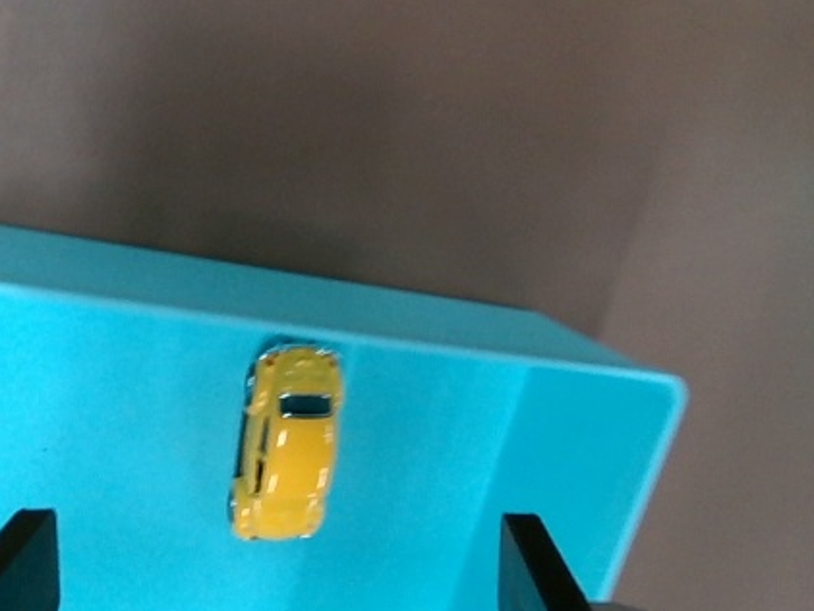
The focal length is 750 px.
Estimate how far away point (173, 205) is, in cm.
33.8
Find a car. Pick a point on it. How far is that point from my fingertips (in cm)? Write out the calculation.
Where the fingertips would meet: at (281, 527), depth ~ 16.4 cm
Car: at (287, 439), depth ~ 35.3 cm
Ahead = object depth - fingertip depth = 35.3 - 16.4 = 18.9 cm
Right of the fingertips ~ -0.9 cm
Down from the fingertips ~ 3.0 cm
Total distance = sqrt(ahead**2 + right**2 + down**2) = sqrt(18.9**2 + (-0.9)**2 + 3.0**2) = 19.2 cm
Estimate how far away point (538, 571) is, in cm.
12.5
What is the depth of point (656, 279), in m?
0.436
